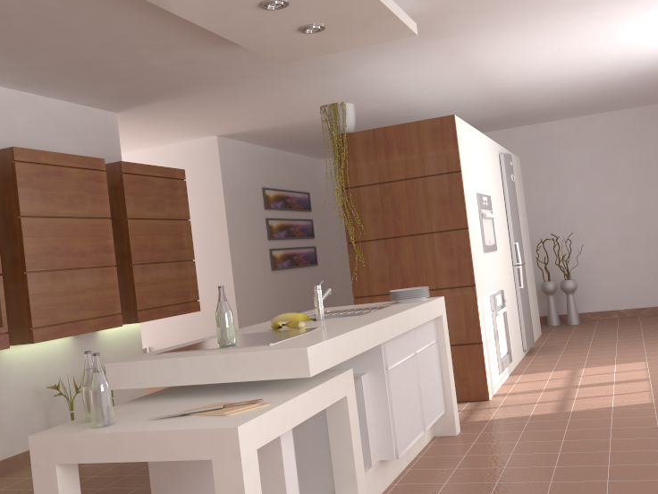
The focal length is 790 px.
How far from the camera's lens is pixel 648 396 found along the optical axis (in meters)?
5.02

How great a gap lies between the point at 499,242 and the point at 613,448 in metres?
3.04

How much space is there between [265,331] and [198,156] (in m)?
4.88

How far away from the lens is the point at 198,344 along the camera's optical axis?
10.8ft

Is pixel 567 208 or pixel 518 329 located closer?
pixel 518 329

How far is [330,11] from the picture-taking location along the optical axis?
4.07 m

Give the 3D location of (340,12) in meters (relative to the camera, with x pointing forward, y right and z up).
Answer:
(4.12, 0.06, 1.22)

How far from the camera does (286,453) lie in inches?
108

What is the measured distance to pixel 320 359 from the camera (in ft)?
9.09

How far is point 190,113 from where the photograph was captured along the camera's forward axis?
22.5 ft

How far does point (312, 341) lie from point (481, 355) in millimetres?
2869

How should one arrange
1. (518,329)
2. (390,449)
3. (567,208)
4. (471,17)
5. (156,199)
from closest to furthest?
1. (390,449)
2. (471,17)
3. (156,199)
4. (518,329)
5. (567,208)

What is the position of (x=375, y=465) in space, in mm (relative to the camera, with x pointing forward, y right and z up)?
(3598, 213, -989)

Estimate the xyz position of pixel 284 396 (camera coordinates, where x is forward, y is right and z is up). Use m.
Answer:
(2.68, -0.15, -0.50)

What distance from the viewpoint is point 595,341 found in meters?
7.80

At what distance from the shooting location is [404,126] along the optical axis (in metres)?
5.64

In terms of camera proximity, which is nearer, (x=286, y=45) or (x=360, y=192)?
(x=286, y=45)

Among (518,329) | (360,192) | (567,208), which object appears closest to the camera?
(360,192)

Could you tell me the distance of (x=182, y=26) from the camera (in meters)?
4.48

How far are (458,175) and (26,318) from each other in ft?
9.73

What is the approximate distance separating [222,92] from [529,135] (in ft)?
16.4

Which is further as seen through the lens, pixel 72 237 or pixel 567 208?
pixel 567 208

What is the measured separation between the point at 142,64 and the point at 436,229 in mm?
2279
